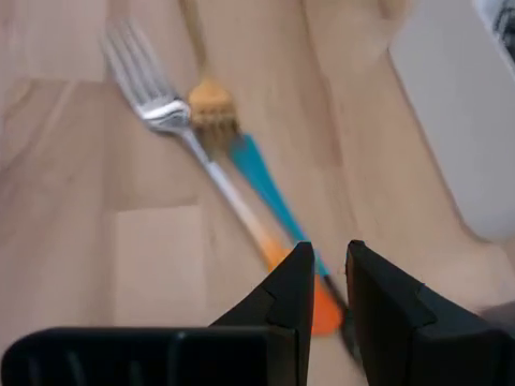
How deep is the orange-and-blue handles at pixel (274, 251) relative to the fingertips, in the gripper's pointing direction, in inches? Just the number.

2.8

Which way should I jog the tool to line it up with the orange-and-blue handles at pixel (274, 251), left or right?

left

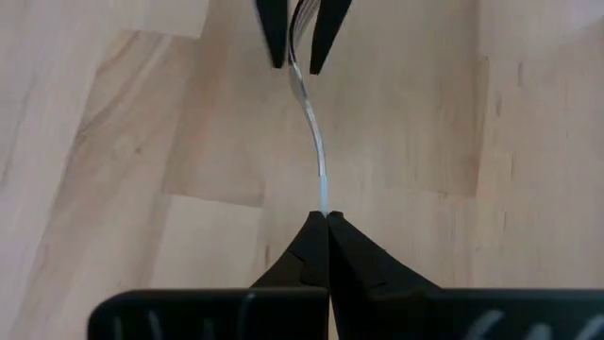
How deep is the plain silver fork at pixel (311, 123) relative to the fingertips, in the gripper's pointing direction, in inches? Just the number.

1.8

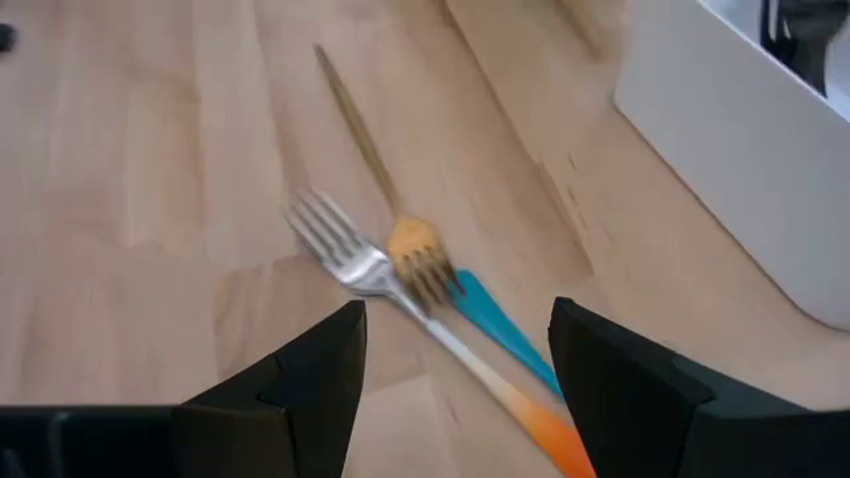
How deep is the gold fork at pixel (400, 239) relative to the fingertips, in the gripper's pointing direction, in inches? Just the number.

4.4

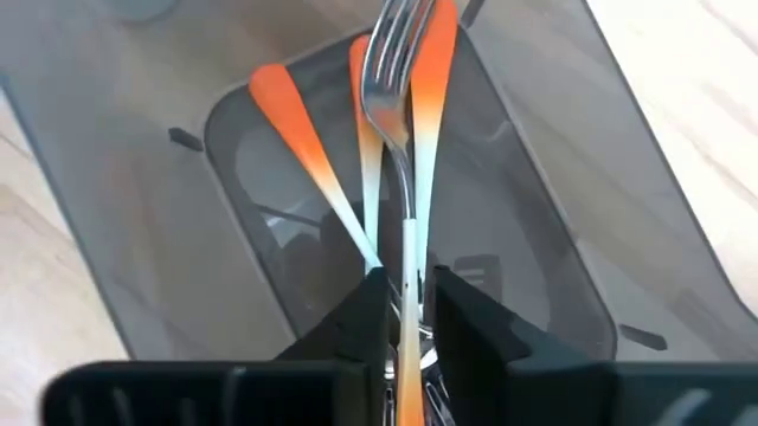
How deep is the orange-handled fork at pixel (400, 161) relative to the fingertips, in the gripper's pointing direction, in inches? Just the number.

1.9

